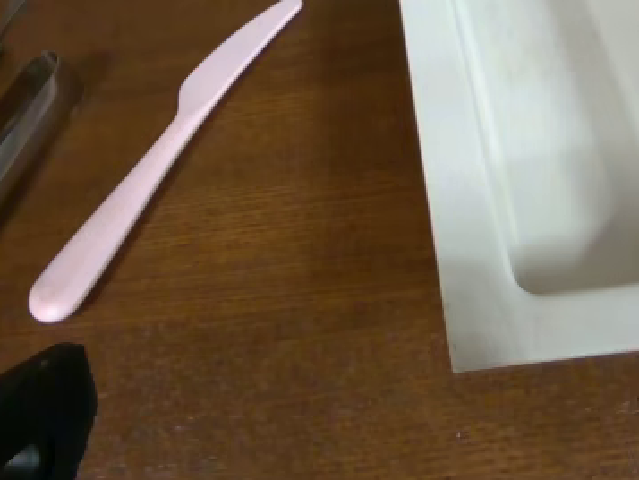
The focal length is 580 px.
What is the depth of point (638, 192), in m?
0.201
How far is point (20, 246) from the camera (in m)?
0.233
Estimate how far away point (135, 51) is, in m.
0.282
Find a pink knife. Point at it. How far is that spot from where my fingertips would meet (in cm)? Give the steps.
Where the fingertips would meet: pixel (367, 372), depth ≈ 9.5 cm
Pink knife: pixel (74, 271), depth ≈ 21.8 cm
Ahead = object depth - fingertip depth = 21.8 - 9.5 = 12.3 cm
Right of the fingertips ≈ -11.2 cm
Down from the fingertips ≈ 0.6 cm
Total distance = sqrt(ahead^2 + right^2 + down^2) = sqrt(12.3^2 + (-11.2)^2 + 0.6^2) = 16.6 cm
